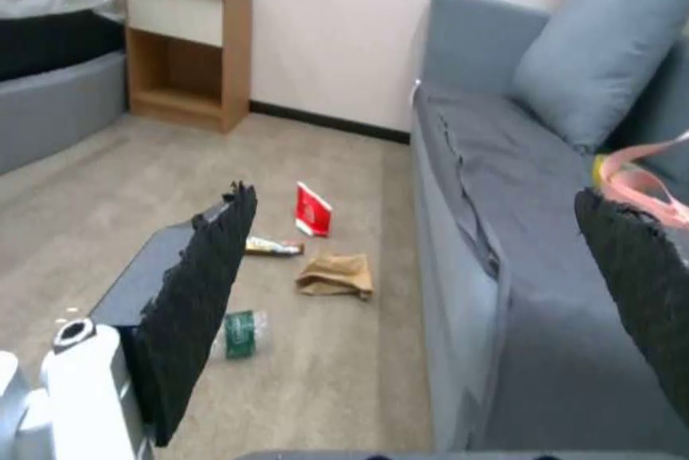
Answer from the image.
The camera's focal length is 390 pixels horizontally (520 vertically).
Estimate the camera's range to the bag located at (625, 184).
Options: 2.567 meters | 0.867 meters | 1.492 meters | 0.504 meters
0.867 meters
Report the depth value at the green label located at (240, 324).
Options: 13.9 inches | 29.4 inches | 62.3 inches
29.4 inches
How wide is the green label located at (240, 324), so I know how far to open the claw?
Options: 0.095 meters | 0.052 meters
0.052 meters
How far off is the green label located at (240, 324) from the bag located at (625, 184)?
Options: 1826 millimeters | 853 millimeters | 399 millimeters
853 millimeters
